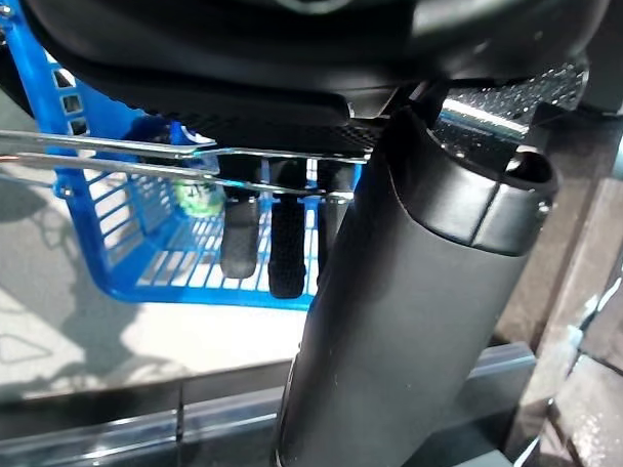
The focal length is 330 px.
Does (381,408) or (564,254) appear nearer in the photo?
(381,408)

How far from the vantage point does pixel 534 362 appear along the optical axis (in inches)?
30.93

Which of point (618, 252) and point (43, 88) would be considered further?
point (618, 252)

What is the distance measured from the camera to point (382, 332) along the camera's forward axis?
0.291 ft

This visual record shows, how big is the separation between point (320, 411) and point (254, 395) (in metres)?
0.574

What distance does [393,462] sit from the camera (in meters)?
0.108

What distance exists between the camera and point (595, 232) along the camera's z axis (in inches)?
28.21

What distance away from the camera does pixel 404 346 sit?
89mm

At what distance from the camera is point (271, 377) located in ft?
2.210

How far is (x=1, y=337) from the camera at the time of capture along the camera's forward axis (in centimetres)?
54.0

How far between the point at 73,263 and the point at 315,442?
22.83 inches

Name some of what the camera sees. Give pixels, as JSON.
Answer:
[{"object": "wire handle", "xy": [135, 168]}]

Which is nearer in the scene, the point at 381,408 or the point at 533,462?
the point at 381,408

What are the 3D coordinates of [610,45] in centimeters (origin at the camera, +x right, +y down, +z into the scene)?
(52.4, -33.1, 55.2)

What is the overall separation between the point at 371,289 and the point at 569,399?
3.585ft

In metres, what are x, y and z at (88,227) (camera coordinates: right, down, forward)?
(-0.168, -0.004, 0.258)

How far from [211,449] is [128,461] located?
12.2 cm

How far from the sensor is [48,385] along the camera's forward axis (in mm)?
581
